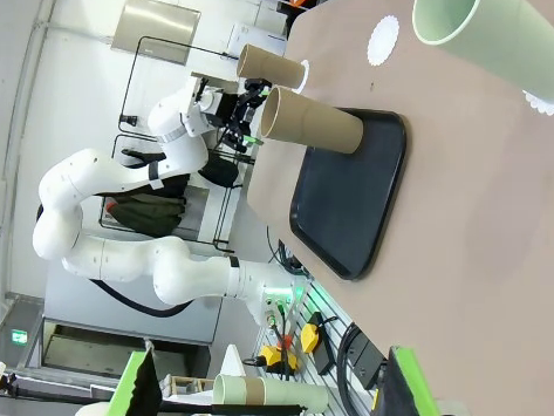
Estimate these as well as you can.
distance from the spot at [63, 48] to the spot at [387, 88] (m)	4.36
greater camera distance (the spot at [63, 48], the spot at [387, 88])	spot at [63, 48]
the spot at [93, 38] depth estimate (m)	3.99
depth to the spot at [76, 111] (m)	4.12
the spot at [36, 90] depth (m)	3.95
